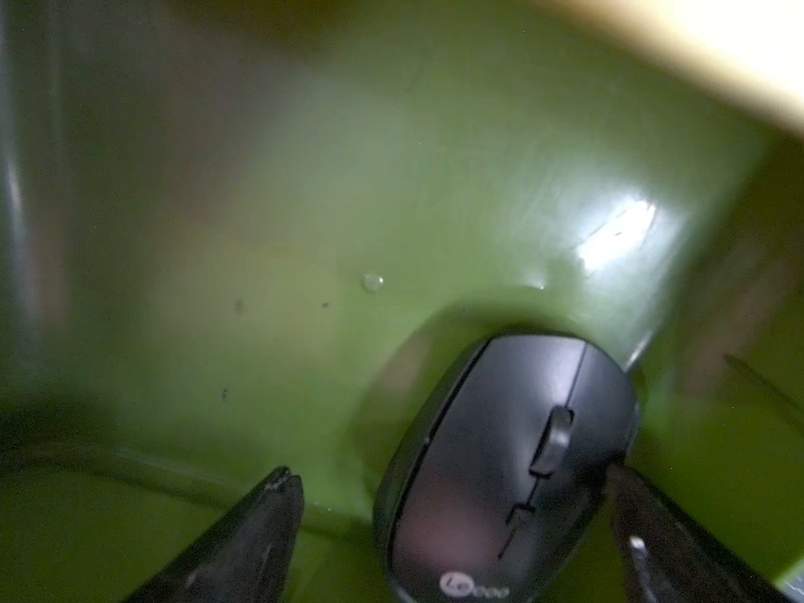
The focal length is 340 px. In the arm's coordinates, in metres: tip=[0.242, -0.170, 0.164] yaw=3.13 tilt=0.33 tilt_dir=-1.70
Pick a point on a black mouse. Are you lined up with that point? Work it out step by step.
Black mouse: at (510, 458)
Going straight down, the gripper lands at: (450, 486)
Offset right in the picture ≈ 0.016 m
Offset up in the picture ≈ 0.009 m
Picture right, in the arm's axes = (cos(yaw), sin(yaw)) = (cos(3.13), sin(3.13)) = (-1.000, 0.012)
Picture up, in the arm's axes = (-sin(yaw), cos(yaw)) = (-0.012, -1.000)
Move = offset right × picture right + offset up × picture up = 0.016 × (-1.000, 0.012) + 0.009 × (-0.012, -1.000) = (-0.016, -0.009) m
Goal = tip + move = (0.242, -0.170) + (-0.016, -0.009) = (0.226, -0.179) m
Length of the move = √((-0.016)² + (-0.009)²) = 0.018 m
Lined up (within 0.02 m)? 0.018 < 0.02, so yes
